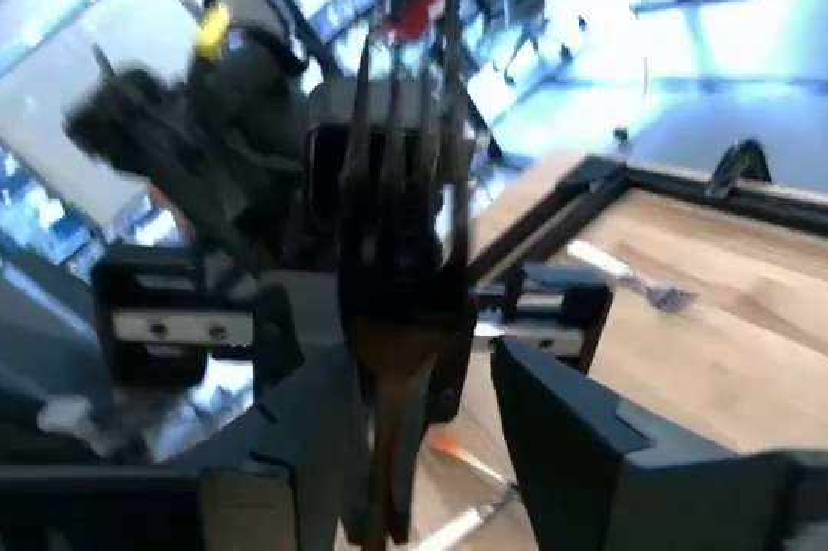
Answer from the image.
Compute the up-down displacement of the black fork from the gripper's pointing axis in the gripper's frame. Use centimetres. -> Up 1.4 centimeters.
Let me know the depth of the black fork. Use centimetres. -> About 10.4 centimeters.
